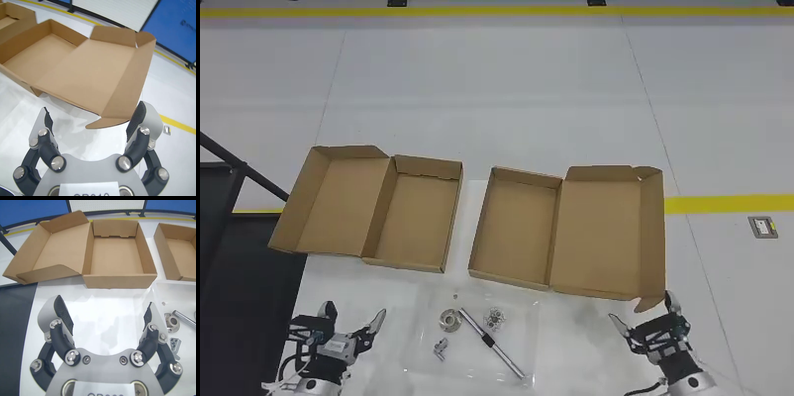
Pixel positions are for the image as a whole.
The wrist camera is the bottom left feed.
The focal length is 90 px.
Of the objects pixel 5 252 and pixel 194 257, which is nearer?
pixel 194 257

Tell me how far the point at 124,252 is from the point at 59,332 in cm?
39.6

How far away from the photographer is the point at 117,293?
293mm

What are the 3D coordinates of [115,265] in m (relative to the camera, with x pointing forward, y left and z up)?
(0.341, -0.068, 0.126)

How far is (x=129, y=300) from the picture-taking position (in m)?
0.28

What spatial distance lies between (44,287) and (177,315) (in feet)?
1.45

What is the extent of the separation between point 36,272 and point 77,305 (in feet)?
0.49

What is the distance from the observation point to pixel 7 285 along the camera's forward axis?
1.191ft

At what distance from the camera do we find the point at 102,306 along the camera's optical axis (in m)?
0.28

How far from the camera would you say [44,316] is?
0.09 m

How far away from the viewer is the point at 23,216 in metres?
1.31

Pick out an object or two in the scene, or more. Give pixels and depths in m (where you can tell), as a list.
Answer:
- white table (95, 293): 0.299 m
- clear tray (157, 285)

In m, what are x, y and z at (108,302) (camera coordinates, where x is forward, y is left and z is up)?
(0.282, -0.032, -0.014)

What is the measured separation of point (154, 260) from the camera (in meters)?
0.35

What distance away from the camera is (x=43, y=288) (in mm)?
314

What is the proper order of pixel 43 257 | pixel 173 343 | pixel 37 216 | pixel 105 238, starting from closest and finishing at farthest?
pixel 173 343 < pixel 43 257 < pixel 105 238 < pixel 37 216

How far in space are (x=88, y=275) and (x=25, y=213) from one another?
2.02m

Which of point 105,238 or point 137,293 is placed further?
point 105,238
